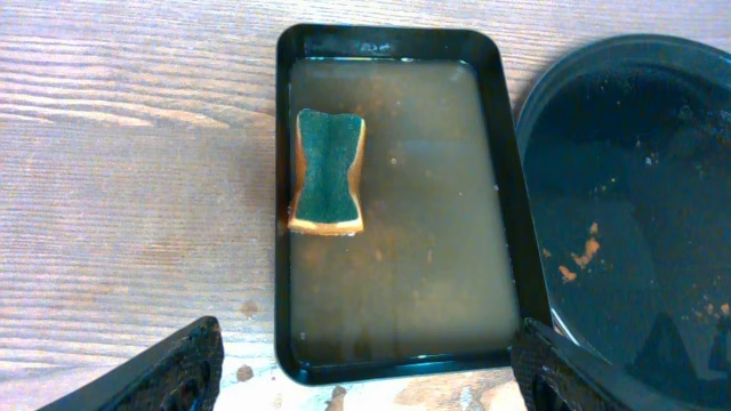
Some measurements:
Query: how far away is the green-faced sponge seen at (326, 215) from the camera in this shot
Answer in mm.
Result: Roughly 261 millimetres.
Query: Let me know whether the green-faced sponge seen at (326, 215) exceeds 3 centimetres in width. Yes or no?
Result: Yes.
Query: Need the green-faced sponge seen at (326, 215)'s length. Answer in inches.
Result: Roughly 3.6 inches.
